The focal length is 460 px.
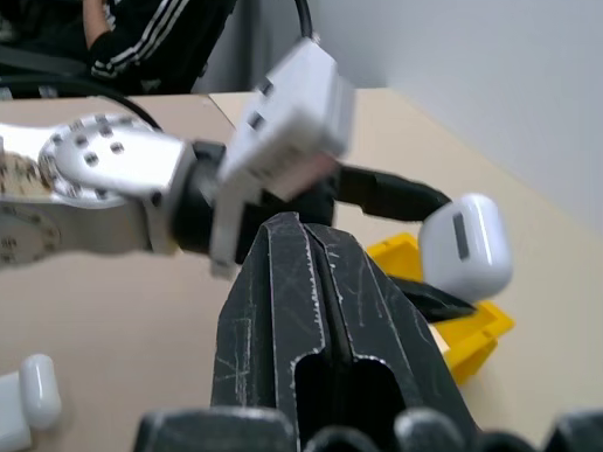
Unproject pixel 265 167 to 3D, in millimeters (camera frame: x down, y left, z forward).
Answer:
(-22, 14, 174)

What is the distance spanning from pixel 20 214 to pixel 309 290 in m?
0.184

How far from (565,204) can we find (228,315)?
70.9 centimetres

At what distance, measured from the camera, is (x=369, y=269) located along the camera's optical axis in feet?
0.243

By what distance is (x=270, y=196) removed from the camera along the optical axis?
0.640 ft

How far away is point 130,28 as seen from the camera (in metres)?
1.063

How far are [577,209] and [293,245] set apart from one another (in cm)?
69.1

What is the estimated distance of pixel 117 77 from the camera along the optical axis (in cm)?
108.3

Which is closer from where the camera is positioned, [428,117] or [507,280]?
[507,280]

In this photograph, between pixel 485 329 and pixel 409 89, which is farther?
pixel 409 89

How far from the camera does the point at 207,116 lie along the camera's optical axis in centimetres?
67.2

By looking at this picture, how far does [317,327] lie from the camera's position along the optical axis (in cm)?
6.2

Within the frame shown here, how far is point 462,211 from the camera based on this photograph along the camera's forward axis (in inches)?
8.17

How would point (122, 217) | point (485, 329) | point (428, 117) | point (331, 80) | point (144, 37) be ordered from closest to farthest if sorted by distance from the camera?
point (331, 80) < point (122, 217) < point (485, 329) < point (428, 117) < point (144, 37)

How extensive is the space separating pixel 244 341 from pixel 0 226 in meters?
0.190

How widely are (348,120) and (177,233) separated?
10.4 cm

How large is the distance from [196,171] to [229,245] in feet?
0.133

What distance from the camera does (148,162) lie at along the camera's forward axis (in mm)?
212

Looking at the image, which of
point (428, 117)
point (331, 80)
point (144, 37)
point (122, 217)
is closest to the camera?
point (331, 80)

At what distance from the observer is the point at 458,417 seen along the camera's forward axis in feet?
0.194

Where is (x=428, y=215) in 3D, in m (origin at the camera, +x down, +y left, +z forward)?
(-0.006, -0.064, 0.238)

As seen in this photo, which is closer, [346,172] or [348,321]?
[348,321]

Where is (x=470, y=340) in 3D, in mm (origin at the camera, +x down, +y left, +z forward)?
(80, -118, 334)
